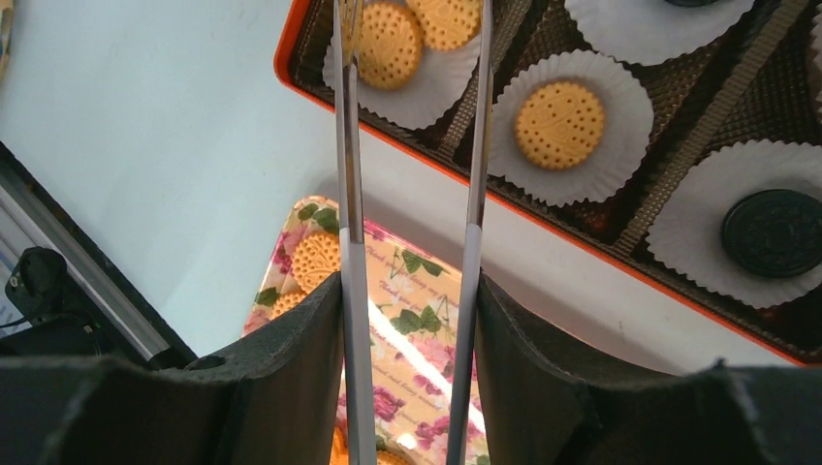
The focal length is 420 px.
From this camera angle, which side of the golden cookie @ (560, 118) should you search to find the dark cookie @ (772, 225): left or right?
Right.
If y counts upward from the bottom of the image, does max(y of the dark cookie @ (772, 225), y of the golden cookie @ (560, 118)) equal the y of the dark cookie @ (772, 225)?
No.
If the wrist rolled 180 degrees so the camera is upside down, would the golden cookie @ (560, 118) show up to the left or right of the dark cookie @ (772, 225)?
Right.
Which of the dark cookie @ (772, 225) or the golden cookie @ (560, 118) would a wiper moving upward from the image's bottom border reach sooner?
The dark cookie.
